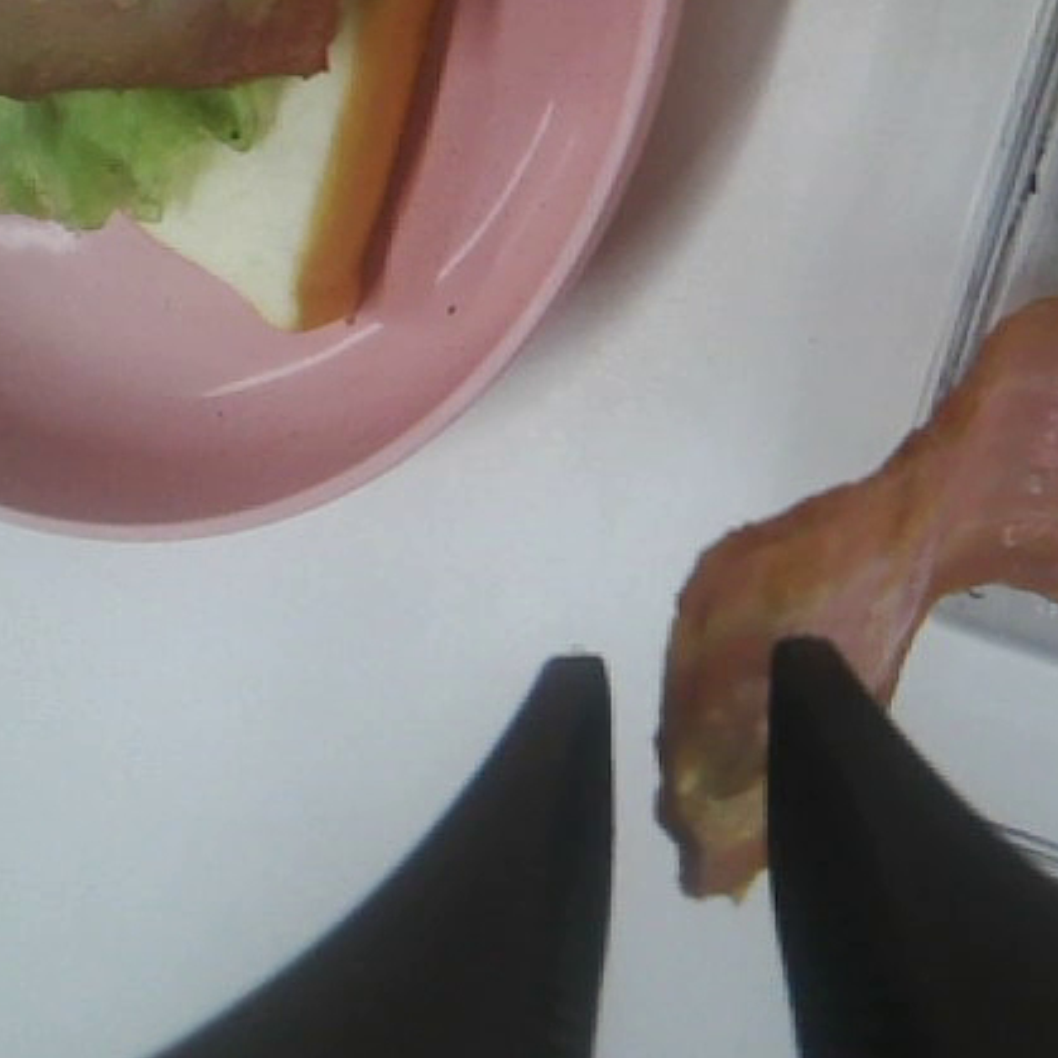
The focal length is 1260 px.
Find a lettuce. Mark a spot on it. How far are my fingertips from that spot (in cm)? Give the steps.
Where the fingertips would meet: at (669, 739), depth ~ 12.0 cm
Lettuce: at (69, 155), depth ~ 20.0 cm
Forward = object depth - fingertip depth = 20.0 - 12.0 = 8.0 cm
Right of the fingertips ~ -9.4 cm
Down from the fingertips ~ -7.1 cm
Distance = sqrt(forward**2 + right**2 + down**2) = sqrt(8.0**2 + (-9.4)**2 + (-7.1)**2) = 14.2 cm
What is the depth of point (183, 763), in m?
0.260
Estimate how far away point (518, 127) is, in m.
0.200
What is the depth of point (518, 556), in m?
0.229
